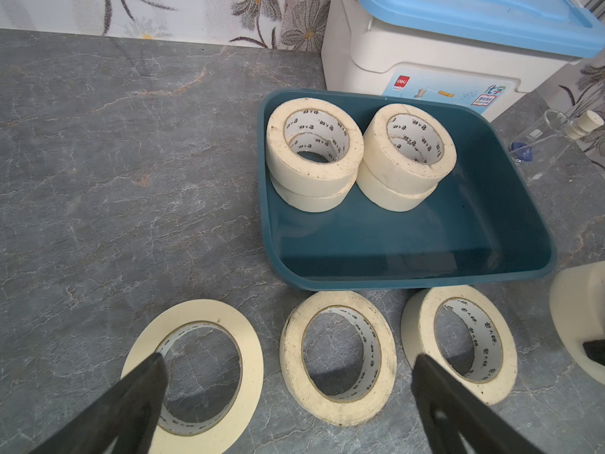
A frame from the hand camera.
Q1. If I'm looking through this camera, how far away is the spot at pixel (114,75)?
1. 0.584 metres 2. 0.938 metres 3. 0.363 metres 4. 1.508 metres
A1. 3. 0.363 metres

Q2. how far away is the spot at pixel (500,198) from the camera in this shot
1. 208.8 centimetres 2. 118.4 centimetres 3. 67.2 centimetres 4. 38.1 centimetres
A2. 4. 38.1 centimetres

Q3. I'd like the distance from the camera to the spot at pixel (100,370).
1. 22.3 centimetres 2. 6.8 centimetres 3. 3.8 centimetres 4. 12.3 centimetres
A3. 1. 22.3 centimetres

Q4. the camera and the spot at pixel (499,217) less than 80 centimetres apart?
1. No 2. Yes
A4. 2. Yes

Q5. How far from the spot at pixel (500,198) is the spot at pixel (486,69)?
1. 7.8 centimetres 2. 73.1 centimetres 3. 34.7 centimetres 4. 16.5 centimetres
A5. 4. 16.5 centimetres

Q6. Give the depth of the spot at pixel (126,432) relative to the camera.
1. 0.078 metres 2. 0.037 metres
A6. 1. 0.078 metres

